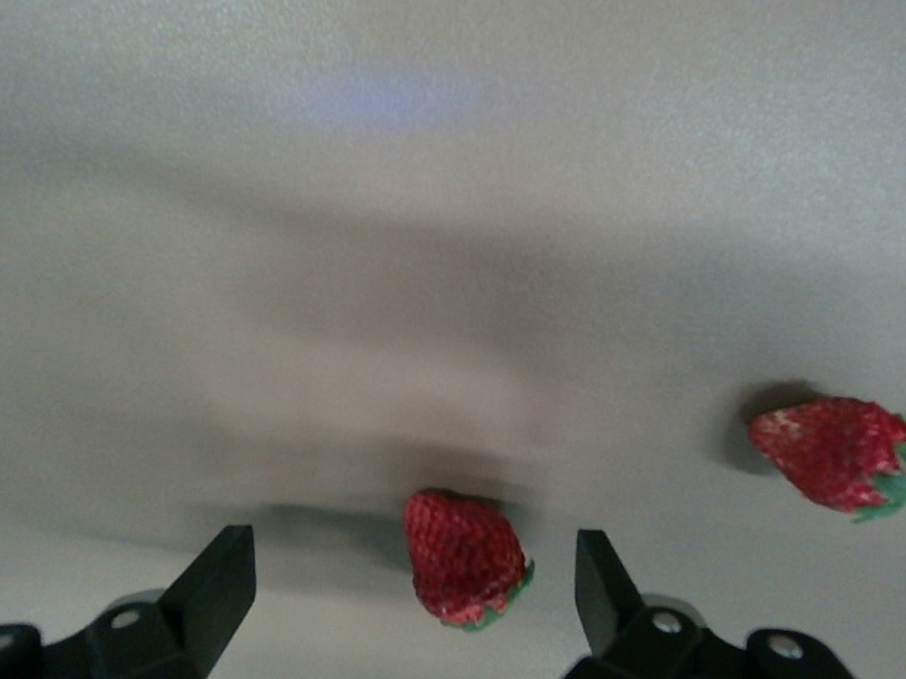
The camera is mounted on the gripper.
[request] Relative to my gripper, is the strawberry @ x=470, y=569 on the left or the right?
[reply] In the photo, the strawberry @ x=470, y=569 is found to the right of the gripper.
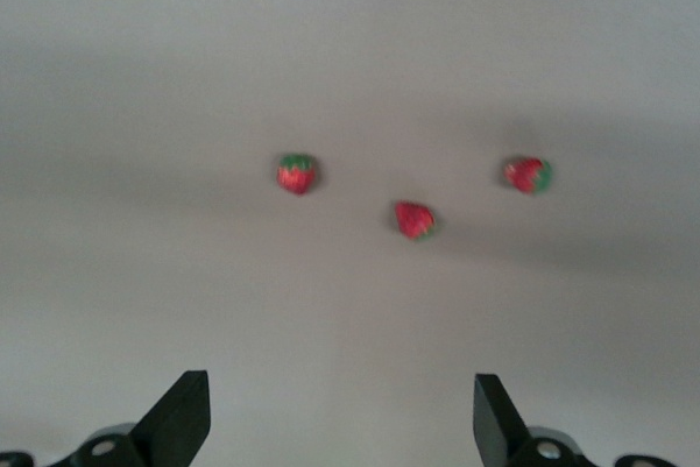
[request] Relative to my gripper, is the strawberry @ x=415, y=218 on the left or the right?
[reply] In the photo, the strawberry @ x=415, y=218 is found to the right of the gripper.
